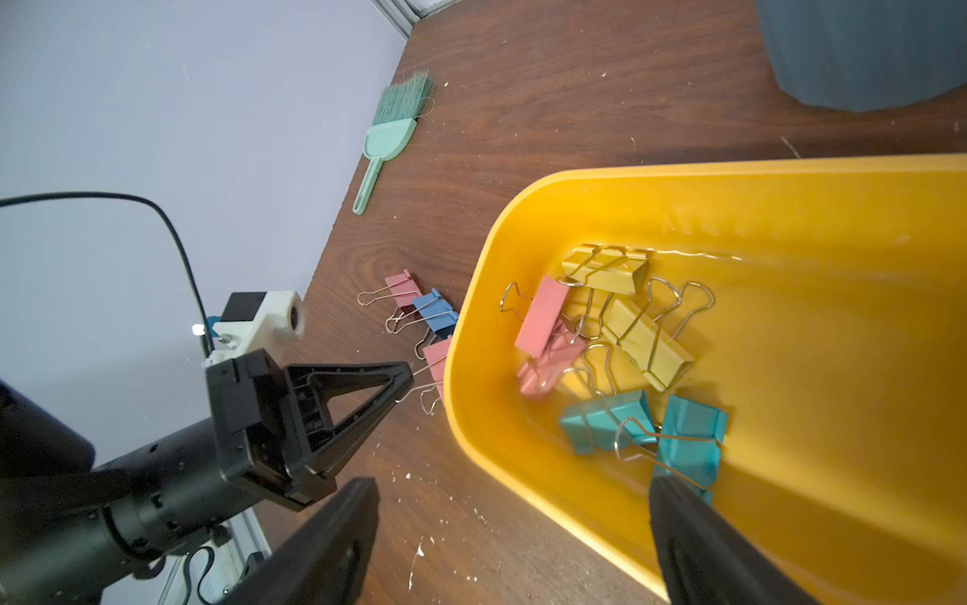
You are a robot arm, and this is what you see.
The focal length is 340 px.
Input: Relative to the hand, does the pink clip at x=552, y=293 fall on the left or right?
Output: Right.
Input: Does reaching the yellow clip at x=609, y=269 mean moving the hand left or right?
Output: Right.
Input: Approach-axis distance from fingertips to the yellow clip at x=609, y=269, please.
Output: About 14.7 centimetres.
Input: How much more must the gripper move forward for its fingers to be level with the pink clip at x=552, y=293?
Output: About 15.6 centimetres.
